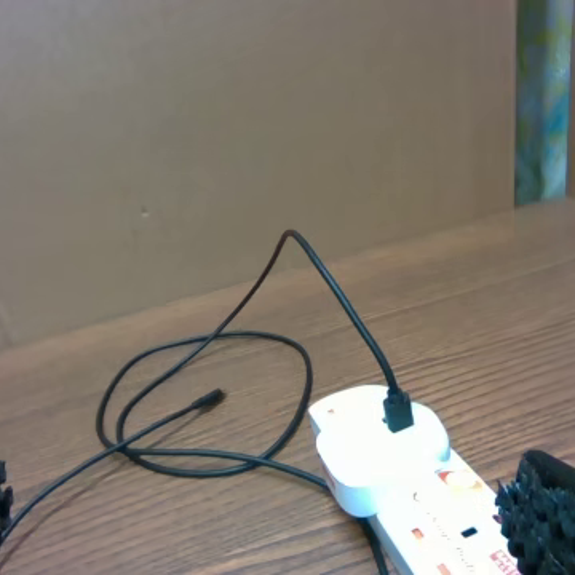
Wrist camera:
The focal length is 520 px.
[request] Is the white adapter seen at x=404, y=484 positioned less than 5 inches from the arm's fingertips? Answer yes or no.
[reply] No
